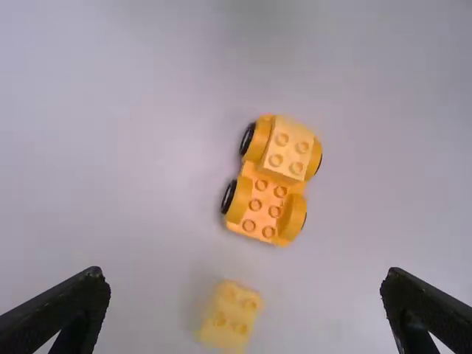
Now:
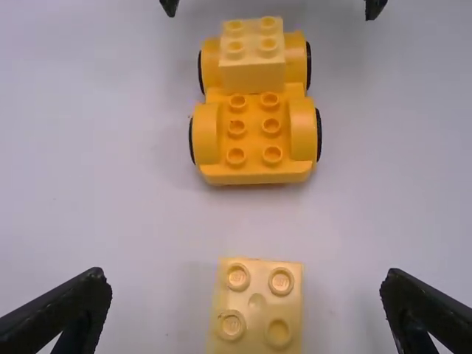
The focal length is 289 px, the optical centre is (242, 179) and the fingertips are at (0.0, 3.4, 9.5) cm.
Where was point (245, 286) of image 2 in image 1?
[232, 302]
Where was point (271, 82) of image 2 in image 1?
[288, 182]
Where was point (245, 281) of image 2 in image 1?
[233, 300]
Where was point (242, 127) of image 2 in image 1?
[259, 205]
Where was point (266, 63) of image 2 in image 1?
[291, 177]
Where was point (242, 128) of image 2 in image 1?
[259, 206]
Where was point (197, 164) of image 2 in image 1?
[225, 218]
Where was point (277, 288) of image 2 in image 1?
[247, 308]
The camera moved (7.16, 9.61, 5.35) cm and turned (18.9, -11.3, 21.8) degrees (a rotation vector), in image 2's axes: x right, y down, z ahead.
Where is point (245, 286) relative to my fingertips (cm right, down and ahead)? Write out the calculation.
In image 1: (232, 302)
Lens distortion: small
Without the rotation = (232, 302) rotated by (-18.9, 11.3, -21.8) degrees = (374, 424)
Disparity in y = 424 − 286 = 138 px
Pixels from centre = 424 − 179 = 245 px
Depth = (focal length × move down − pixels from centre × move ahead) / disparity = (289 × 9.61 − 245 × 5.35) / 138 = (2777.29 − 1310.75) / 138 = 1466.54 / 138 = 10.6 cm
Right of the camera = (x − centre x) × depth / focal length = (245 − 242) × 10.6 / 289 = 0.1 cm
Down from the camera = (y − centre y) × depth / focal length = (286 − 179) × 10.6 / 289 = 3.9 cm
From the fingertips = (right, down, depth) − fingertips = (0.1, 3.9, 10.6) − (0.0, 3.4, 9.5) = (0.1, 0.5, 1.1) cm
Would the fingertips close on that exact spot? maybe
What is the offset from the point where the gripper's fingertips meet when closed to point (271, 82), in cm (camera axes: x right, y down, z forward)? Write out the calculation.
In image 1: (288, 182)
Lens distortion: small
Without the rotation = (288, 182) rotated by (-18.9, 11.3, -21.8) degrees = (369, 251)
Disparity in y = 251 − 82 = 169 px
Pixels from centre = 251 − 179 = 72 px
Depth = (focal length × move down − pixels from centre × move ahead) / disparity = (289 × 9.61 − 72 × 5.35) / 169 = (2777.29 − 385.2) / 169 = 2392.09 / 169 = 14.2 cm
Right of the camera = (x − centre x) × depth / focal length = (271 − 242) × 14.2 / 289 = 1.4 cm
Down from the camera = (y − centre y) × depth / focal length = (82 − 179) × 14.2 / 289 = -4.8 cm
From the fingertips = (right, down, depth) − fingertips = (1.4, -4.8, 14.2) − (0.0, 3.4, 9.5) = (1.4, -8.2, 4.7) cm
Would the fingertips close on that exact spot? no
